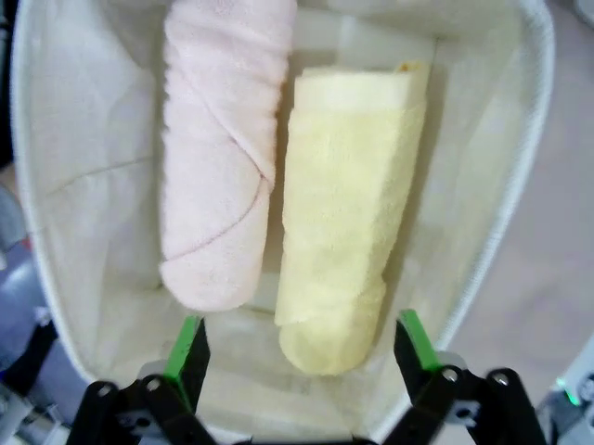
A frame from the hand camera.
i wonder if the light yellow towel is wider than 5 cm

yes

